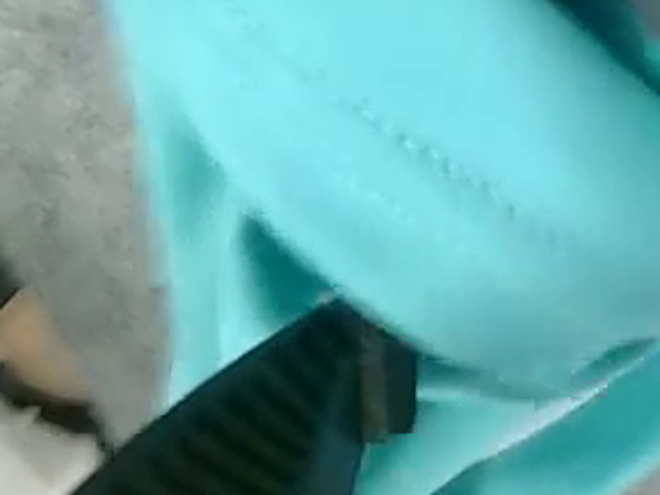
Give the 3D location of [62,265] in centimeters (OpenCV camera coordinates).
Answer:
(-5.2, 0.3, 21.3)

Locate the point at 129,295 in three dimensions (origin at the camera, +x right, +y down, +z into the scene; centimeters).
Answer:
(-3.9, 0.9, 21.2)

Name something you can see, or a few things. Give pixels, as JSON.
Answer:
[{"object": "teal shirt", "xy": [416, 122]}]

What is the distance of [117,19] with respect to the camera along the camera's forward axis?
16.4 centimetres

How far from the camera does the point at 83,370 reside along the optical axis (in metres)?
0.234

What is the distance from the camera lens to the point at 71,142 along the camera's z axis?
7.45 inches

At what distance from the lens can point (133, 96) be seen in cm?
17.4

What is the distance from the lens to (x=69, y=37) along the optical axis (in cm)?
17.3

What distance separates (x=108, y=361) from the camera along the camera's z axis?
229 millimetres

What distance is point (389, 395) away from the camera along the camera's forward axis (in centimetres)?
12.2

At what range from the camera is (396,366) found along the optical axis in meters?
0.124
